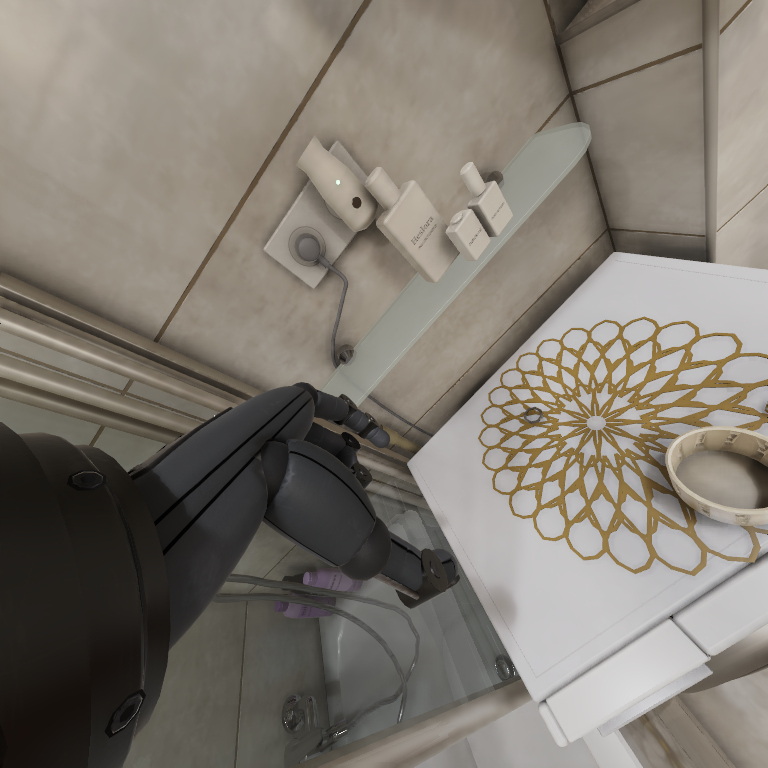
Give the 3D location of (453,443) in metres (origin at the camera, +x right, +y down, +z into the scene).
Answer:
(0.145, 0.124, 0.568)

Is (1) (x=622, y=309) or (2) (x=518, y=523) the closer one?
(2) (x=518, y=523)

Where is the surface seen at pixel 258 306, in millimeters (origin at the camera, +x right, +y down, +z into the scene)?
(-189, -117, 409)

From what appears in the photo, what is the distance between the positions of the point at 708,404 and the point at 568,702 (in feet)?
1.271

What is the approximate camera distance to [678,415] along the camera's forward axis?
0.351 m

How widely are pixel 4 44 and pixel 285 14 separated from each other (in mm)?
246

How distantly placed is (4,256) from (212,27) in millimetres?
328

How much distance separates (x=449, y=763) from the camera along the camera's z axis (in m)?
0.760

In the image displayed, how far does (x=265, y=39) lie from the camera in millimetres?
279

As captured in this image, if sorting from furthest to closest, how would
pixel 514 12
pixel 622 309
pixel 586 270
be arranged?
pixel 586 270
pixel 622 309
pixel 514 12

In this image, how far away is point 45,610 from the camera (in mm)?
28

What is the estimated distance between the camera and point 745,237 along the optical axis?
43.3 centimetres

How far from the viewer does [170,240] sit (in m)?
0.338

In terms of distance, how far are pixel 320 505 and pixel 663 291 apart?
23.75 inches

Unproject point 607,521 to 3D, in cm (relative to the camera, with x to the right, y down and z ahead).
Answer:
(28.9, 17.8, 35.2)

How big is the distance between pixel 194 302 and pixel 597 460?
2.004 feet

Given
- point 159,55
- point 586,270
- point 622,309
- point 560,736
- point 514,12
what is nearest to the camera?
point 159,55

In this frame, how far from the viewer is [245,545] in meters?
0.062

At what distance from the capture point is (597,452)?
39.1cm

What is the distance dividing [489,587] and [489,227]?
50.4 cm

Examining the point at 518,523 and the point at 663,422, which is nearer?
the point at 663,422

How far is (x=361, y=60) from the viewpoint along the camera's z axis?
0.308m
